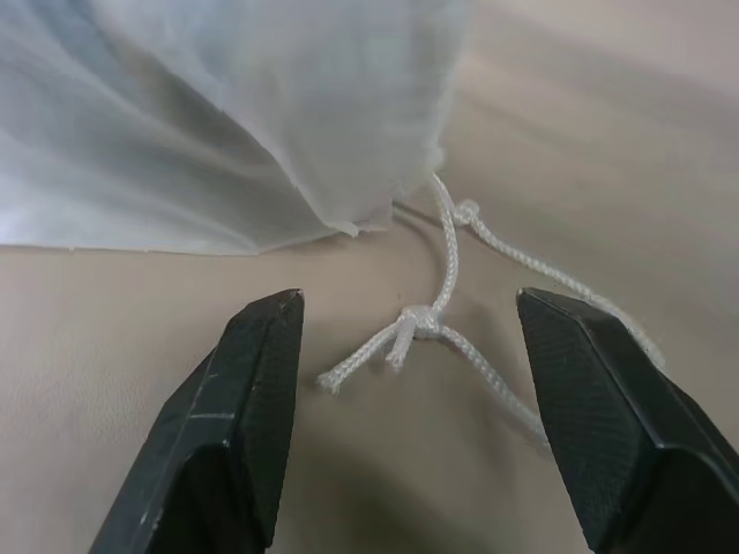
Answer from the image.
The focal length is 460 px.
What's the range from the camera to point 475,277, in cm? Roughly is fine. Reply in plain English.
From the lens, point 475,277 is about 12 cm away.
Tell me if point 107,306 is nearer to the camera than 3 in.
Nope
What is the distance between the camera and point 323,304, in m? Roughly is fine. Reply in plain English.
The z-distance from the camera to point 323,304 is 0.12 m.
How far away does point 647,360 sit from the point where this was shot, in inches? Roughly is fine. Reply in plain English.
Point 647,360 appears at a camera distance of 3 in.
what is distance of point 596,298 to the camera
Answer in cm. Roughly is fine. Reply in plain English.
From the viewpoint of this photo, point 596,298 is 12 cm away.
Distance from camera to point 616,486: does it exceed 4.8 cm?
Yep
